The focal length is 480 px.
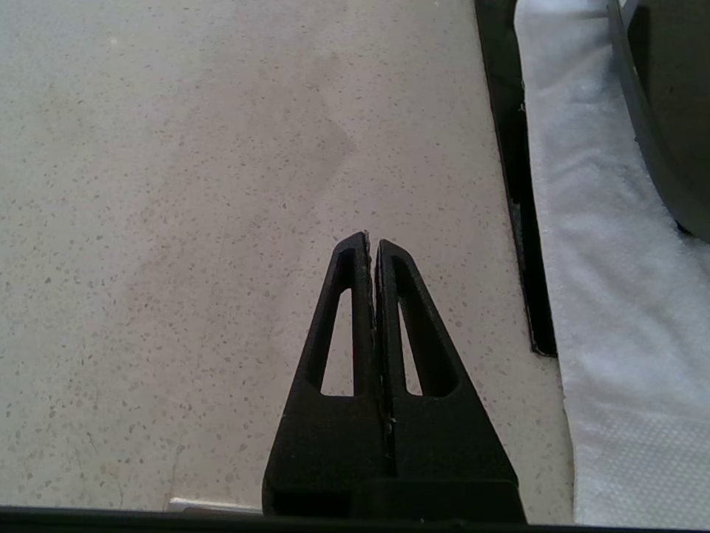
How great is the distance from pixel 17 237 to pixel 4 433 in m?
0.13

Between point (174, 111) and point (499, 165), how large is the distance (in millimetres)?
262

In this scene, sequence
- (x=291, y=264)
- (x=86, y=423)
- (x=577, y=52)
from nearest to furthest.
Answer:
(x=86, y=423)
(x=291, y=264)
(x=577, y=52)

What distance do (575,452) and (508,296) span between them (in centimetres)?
10.1

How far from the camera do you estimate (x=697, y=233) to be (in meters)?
0.35

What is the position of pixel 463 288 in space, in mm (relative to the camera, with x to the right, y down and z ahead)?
(71, 15, 324)

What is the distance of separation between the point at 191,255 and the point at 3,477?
0.16 m

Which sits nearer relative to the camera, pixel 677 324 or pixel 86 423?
pixel 86 423

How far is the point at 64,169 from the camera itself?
1.104 ft

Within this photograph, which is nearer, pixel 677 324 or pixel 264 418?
pixel 264 418

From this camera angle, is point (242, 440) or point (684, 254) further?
point (684, 254)

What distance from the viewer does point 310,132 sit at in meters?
0.38

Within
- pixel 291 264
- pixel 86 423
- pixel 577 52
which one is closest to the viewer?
pixel 86 423

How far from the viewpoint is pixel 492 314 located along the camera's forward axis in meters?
0.32

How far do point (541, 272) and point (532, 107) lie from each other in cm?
16.5

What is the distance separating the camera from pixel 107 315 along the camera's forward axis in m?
0.28

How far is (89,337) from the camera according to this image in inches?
10.88

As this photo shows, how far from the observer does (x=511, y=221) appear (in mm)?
360

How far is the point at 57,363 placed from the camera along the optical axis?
267 mm

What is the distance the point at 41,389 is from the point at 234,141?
0.709ft

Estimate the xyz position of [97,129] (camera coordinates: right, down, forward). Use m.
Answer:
(-0.199, -0.106, 0.360)

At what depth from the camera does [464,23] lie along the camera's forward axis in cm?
48.6

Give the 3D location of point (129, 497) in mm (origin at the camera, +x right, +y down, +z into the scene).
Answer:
(-116, 119, 238)
